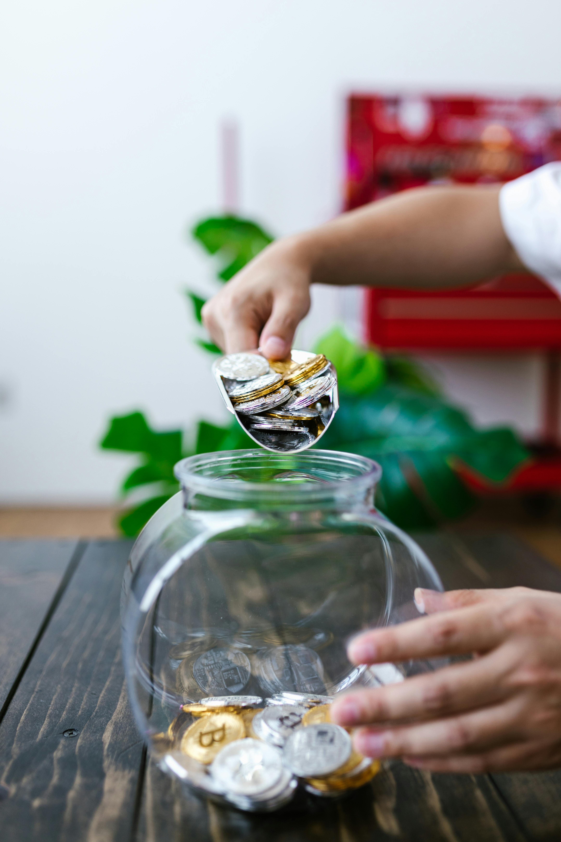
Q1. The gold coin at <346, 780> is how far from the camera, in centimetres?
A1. 54.5

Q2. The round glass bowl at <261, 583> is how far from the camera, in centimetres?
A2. 64.9

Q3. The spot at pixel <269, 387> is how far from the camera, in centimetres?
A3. 70.3

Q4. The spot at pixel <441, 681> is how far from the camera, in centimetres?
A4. 50.8

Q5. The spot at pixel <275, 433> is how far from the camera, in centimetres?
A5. 70.9

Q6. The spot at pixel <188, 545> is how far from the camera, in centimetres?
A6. 58.5

